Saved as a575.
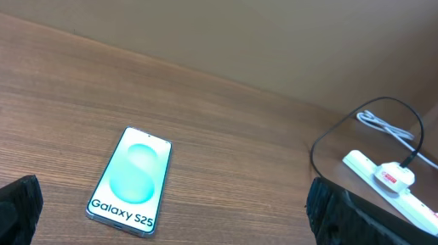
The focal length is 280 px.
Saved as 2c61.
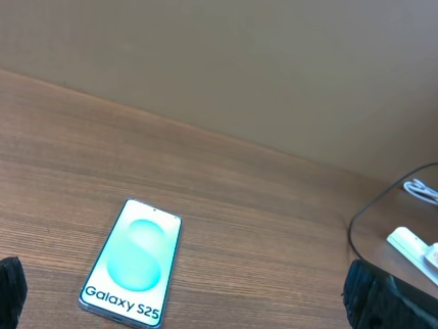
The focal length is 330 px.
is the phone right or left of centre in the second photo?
left
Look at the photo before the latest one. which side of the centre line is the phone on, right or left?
left
